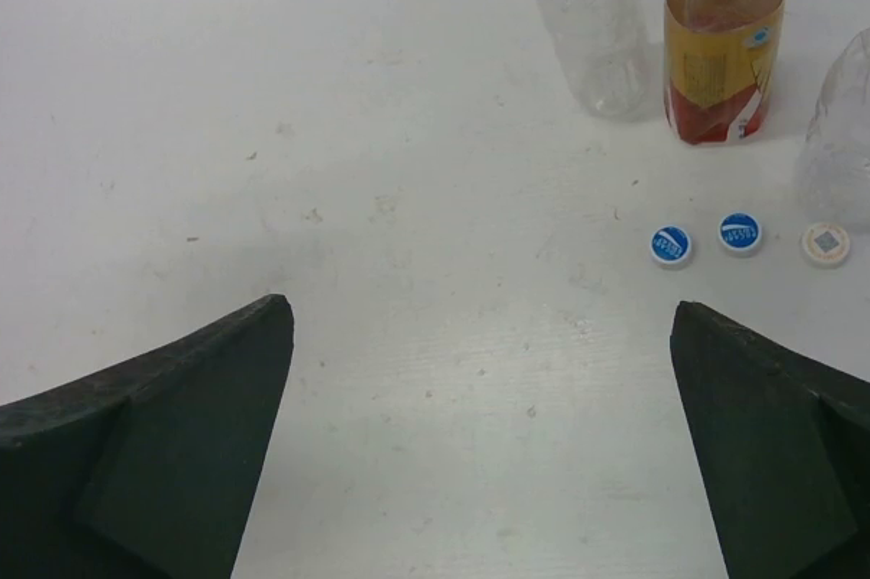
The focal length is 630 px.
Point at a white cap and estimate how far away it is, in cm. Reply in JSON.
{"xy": [826, 239], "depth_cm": 41.5}
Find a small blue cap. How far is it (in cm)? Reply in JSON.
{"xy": [669, 244], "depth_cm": 43.5}
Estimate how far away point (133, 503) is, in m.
0.083
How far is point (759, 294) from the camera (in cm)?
42.2
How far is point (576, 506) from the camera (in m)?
0.414
